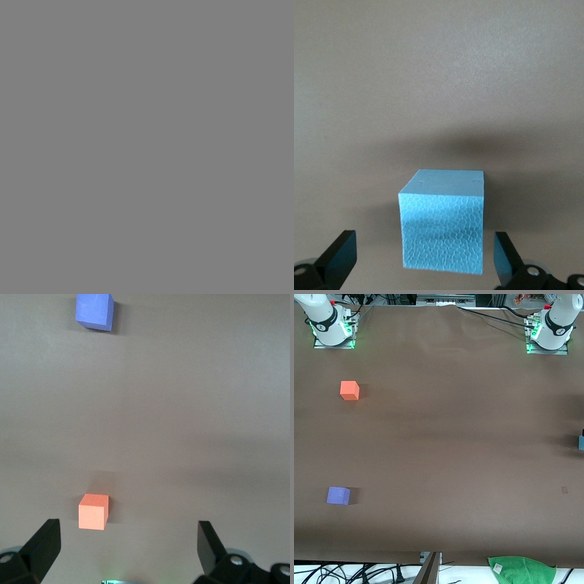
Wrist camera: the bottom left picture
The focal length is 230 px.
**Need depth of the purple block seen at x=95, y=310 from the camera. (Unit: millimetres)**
437 millimetres

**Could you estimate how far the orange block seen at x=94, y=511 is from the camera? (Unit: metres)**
0.55 metres

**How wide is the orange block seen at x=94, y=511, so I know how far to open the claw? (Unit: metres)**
0.07 metres

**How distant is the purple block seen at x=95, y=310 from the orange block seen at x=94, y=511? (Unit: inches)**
17 inches

